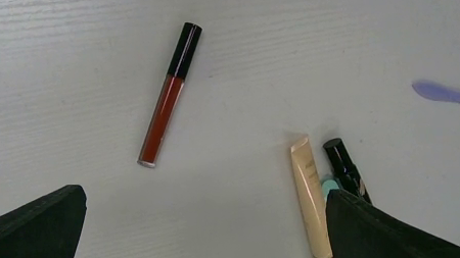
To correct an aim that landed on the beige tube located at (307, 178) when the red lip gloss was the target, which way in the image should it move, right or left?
left
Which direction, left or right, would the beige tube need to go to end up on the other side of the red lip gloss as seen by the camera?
left
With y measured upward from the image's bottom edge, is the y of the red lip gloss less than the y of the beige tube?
no
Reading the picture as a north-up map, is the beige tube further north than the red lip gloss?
no
